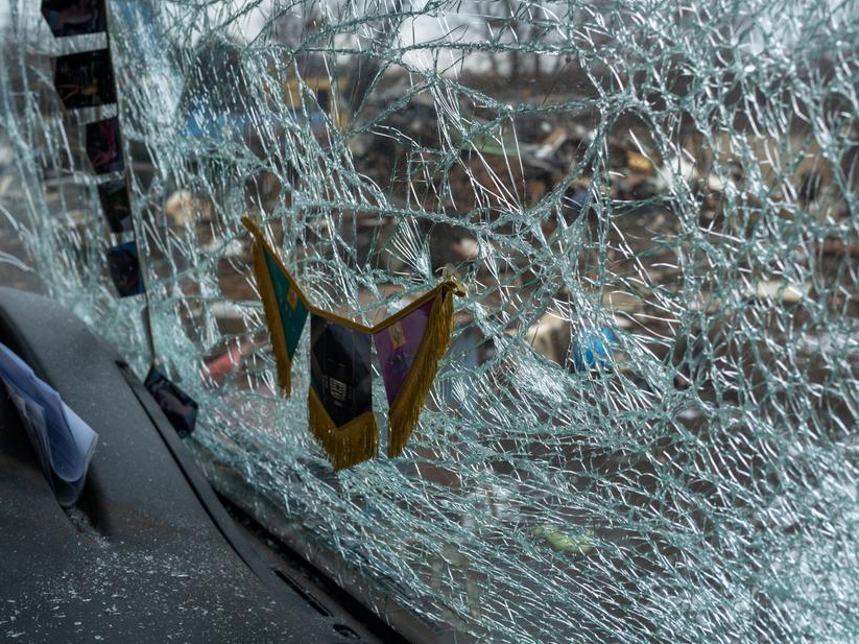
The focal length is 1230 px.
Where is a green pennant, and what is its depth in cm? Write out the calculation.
Location: (287, 304)
Endpoints: (265, 247), (290, 361)
Size in pixels = sqrt((290 - 265)^2 + (361 - 247)^2) = 117 px
Real size: about 11.5 cm
Distance = focal length * real size / size in pixels = 1230 * 11.5 / 117 = 120.9 cm
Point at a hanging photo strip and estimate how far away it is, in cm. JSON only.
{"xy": [104, 134], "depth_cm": 154.5}
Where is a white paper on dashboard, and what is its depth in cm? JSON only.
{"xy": [49, 425], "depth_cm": 123.4}
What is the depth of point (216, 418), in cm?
147.0
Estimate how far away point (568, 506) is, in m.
1.030
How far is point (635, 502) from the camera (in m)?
0.983
